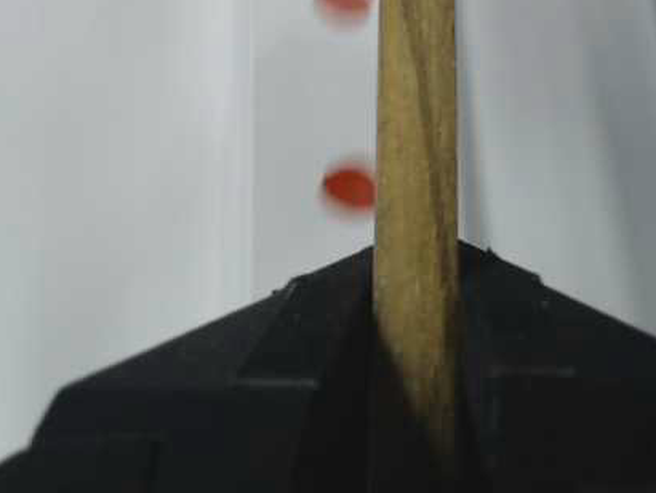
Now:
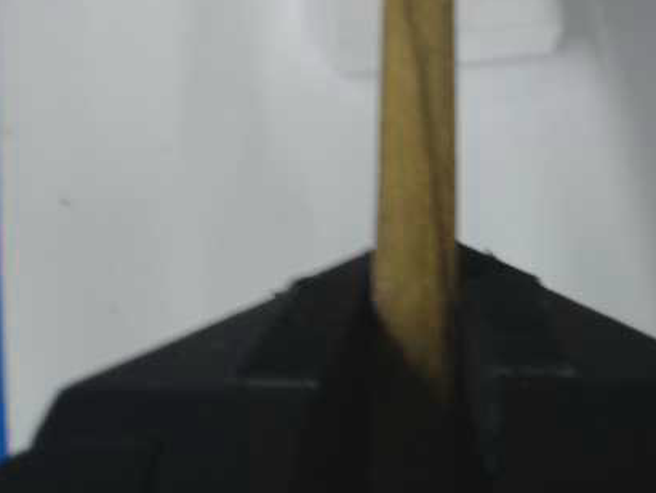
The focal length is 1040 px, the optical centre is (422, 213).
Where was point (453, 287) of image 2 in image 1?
on the gripper
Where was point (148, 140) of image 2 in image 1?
out of view
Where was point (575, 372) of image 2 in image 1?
on the gripper
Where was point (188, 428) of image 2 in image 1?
on the gripper
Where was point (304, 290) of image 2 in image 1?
on the gripper
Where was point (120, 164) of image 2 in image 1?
out of view
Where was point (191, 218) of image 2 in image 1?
out of view
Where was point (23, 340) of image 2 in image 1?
out of view
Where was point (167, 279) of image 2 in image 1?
out of view
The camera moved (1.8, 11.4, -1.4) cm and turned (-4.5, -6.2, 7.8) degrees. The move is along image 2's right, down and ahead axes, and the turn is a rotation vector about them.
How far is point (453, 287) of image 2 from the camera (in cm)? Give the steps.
Same point in image 1: it moves with the camera, so can't triangulate
Estimated depth ≈ 12.3 cm
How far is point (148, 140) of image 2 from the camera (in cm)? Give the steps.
Same point in image 1: out of view, so can't triangulate
Estimated depth ≈ 25.6 cm
